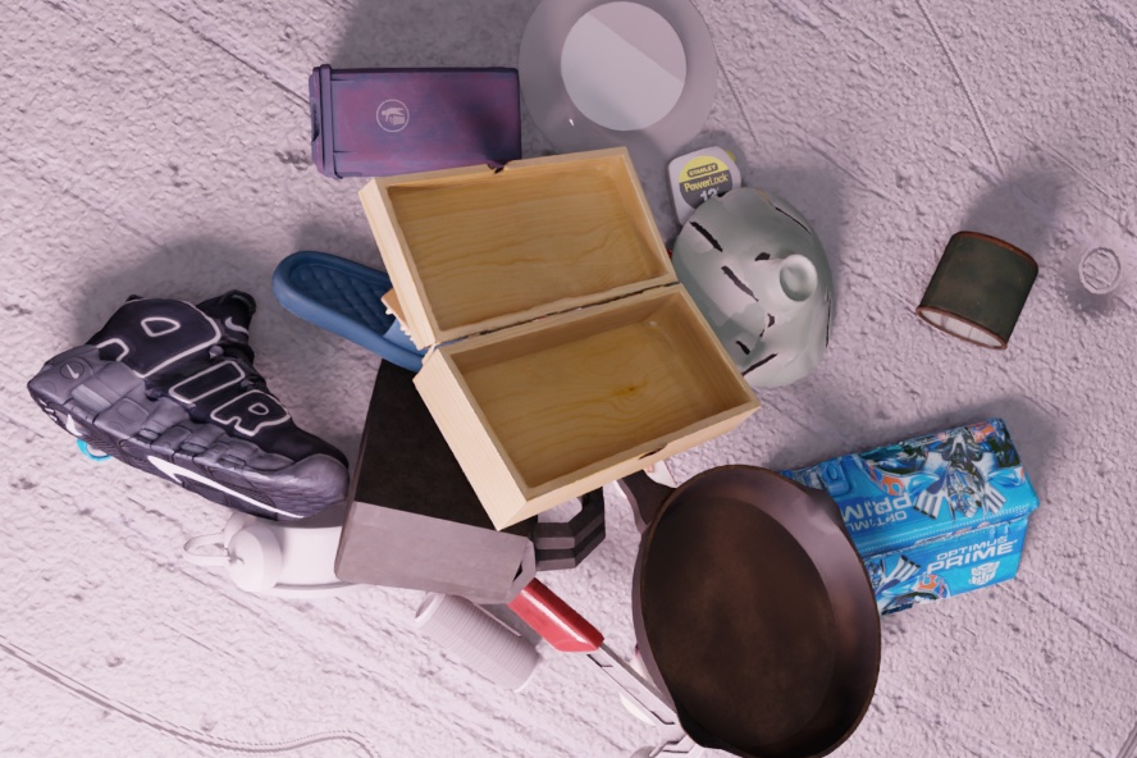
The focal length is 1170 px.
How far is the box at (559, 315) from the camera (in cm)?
87.0
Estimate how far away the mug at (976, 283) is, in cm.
104.9
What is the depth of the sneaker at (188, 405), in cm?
88.3
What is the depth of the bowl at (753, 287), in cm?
98.3
